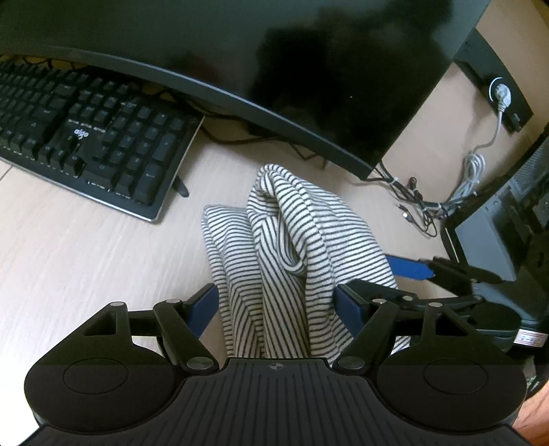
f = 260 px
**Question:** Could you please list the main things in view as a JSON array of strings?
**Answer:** ["keyboard", "monitor", "striped cloth", "black gripper", "cables", "white plug", "table"]

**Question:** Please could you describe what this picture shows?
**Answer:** A black robotic gripper is over a striped grey cloth on a light tabletop, with a black keyboard, a dark monitor and some cables nearby.

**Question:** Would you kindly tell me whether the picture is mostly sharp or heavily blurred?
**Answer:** Mostly sharp

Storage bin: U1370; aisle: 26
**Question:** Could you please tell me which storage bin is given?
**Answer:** U1370

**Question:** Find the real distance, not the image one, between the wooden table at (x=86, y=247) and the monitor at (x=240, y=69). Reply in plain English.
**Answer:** From the wooden table at (x=86, y=247) to the monitor at (x=240, y=69) it is 20.2 cm.

